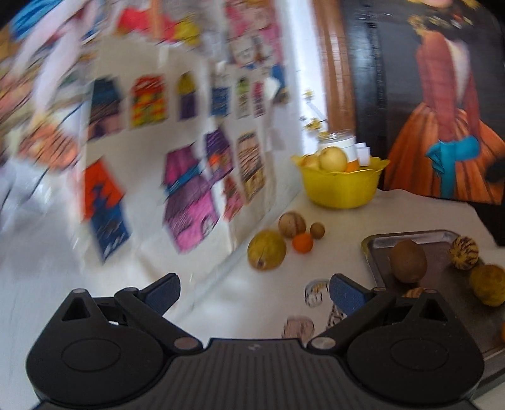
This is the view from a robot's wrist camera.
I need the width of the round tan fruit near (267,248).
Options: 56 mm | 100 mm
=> 56 mm
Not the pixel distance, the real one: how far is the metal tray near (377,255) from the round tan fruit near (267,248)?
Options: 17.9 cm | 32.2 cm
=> 17.9 cm
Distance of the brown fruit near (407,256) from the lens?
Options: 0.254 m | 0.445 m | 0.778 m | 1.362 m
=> 0.254 m
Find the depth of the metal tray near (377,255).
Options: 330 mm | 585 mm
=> 330 mm
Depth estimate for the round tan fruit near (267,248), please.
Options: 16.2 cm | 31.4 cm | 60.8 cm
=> 31.4 cm
